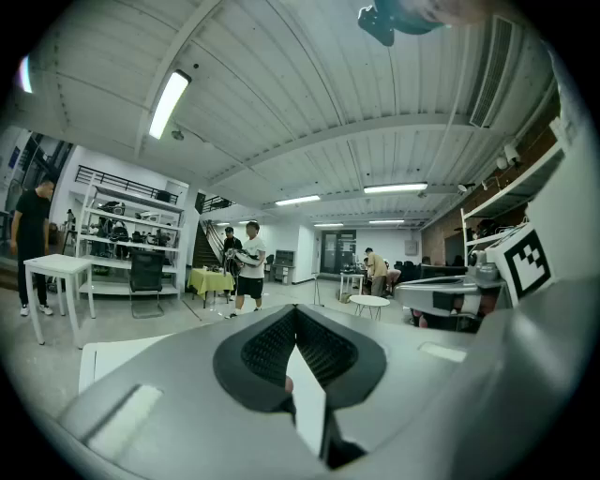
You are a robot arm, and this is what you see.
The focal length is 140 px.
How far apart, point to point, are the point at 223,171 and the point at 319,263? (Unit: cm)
Around 480.2 cm.
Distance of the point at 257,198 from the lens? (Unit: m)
Around 4.537 m.
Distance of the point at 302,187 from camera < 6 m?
Yes.
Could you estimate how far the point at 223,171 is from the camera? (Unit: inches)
Around 115.2 in.
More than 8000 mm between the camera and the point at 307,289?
No.
